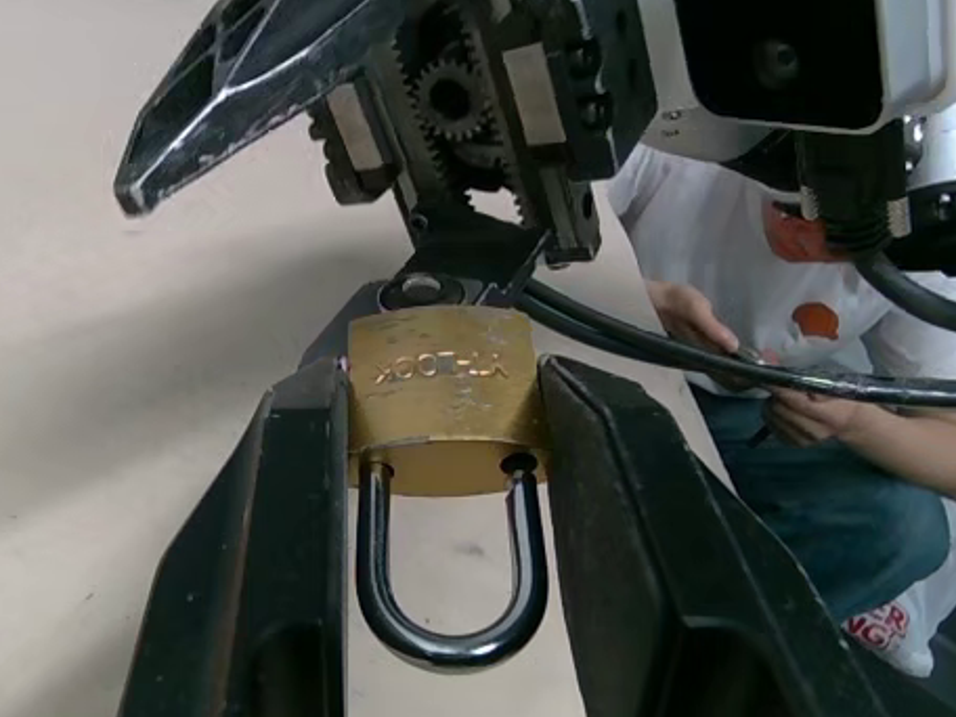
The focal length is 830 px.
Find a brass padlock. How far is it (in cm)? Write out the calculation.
Pixel: (445, 395)
Edge pixels: (445, 306), (449, 495)
Size in pixels = √((449 - 445)² + (495 - 306)²) = 189 px
Actual size ≈ 2.3 cm
Depth = focal length · actual size / size in pixels = 830 · 2.3 / 189 = 10.1 cm
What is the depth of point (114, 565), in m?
0.180
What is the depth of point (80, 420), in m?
0.208
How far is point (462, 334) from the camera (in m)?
0.102
